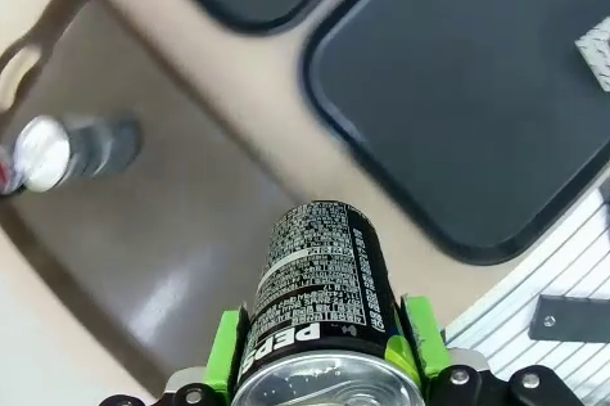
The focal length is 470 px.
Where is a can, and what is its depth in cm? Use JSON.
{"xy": [328, 404], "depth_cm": 10.3}
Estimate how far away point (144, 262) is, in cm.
45.8
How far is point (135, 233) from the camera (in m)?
0.453
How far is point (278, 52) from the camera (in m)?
0.388
